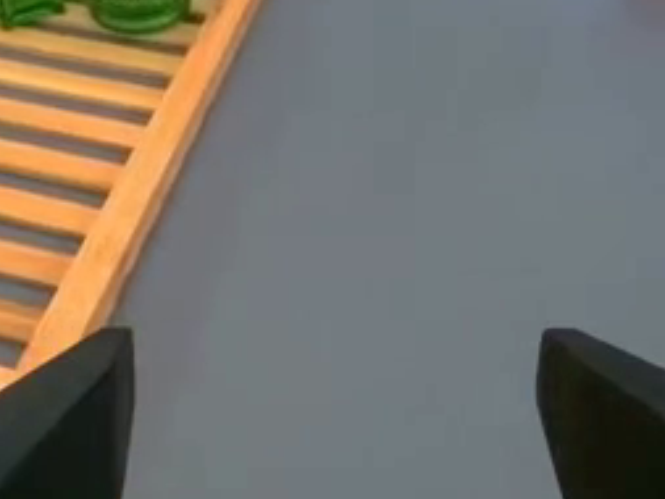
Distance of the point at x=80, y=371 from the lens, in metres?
0.088 m.
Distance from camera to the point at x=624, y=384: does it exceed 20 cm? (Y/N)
N.
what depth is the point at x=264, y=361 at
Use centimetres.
31.0 cm.
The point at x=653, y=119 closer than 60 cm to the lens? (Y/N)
Y.
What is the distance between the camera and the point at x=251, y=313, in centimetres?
32.3 cm.
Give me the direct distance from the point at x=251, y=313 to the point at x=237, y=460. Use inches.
2.4 in.
